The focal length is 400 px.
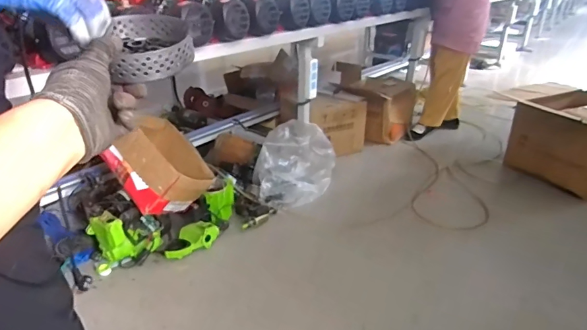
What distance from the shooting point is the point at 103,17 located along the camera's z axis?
467 millimetres

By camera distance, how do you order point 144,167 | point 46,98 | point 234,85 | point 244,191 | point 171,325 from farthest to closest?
point 234,85 > point 244,191 > point 144,167 > point 171,325 > point 46,98

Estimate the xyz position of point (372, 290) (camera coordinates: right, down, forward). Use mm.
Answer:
(256, 406, 1291)

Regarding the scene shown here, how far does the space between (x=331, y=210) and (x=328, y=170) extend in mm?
265

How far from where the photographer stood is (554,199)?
74.46 inches

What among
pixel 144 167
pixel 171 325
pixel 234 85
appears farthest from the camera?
pixel 234 85

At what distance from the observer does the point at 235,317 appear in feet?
3.995

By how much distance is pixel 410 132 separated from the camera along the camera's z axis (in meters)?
2.375

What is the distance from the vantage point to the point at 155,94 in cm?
234.3

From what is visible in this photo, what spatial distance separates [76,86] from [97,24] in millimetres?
132

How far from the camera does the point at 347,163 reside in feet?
6.724

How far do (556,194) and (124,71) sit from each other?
2056 mm

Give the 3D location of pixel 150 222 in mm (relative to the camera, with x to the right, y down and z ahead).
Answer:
(-505, 202, 1405)

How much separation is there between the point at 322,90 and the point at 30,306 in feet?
5.751

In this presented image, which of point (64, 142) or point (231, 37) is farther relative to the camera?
point (231, 37)

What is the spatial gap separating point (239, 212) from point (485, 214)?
98.8cm

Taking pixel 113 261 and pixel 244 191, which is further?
pixel 244 191

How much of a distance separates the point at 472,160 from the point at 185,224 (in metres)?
1.475

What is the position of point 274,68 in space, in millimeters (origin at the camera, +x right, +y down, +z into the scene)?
(-113, -579, 2397)

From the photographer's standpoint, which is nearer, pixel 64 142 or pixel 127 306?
pixel 64 142

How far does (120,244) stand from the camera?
4.367 feet

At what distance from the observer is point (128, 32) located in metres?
0.532

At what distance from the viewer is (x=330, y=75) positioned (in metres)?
2.320
